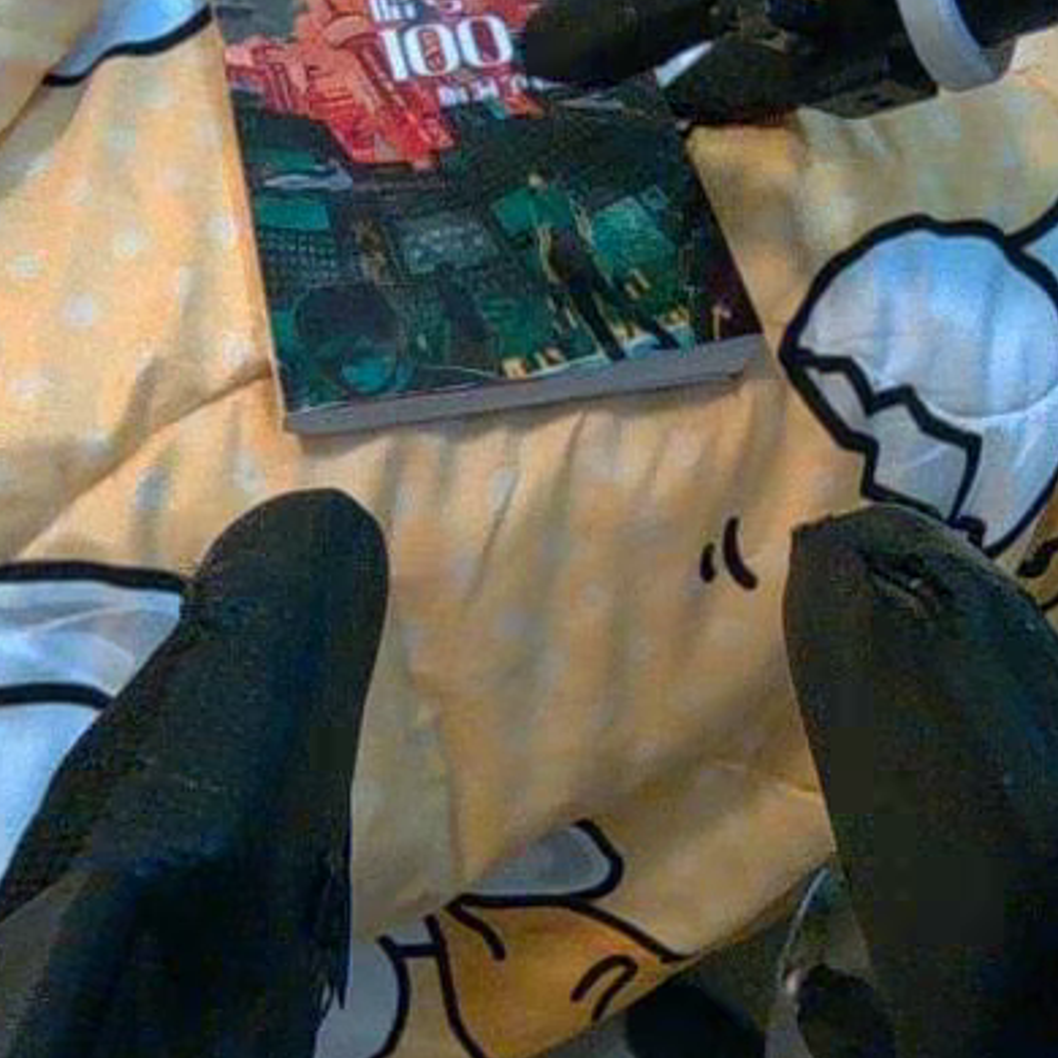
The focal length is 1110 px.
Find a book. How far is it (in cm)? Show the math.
Location: (486, 237)
Edge pixels: (249, 199), (675, 127)
Span in the image = √((675 - 249)² + (199 - 127)²) = 432 px
Real span ≈ 13.4 cm
Depth = focal length · real span / span in the image = 1110 · 13.4 / 432 = 34.4 cm
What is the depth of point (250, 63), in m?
0.348
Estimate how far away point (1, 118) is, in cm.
32.0
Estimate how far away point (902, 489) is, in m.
0.359
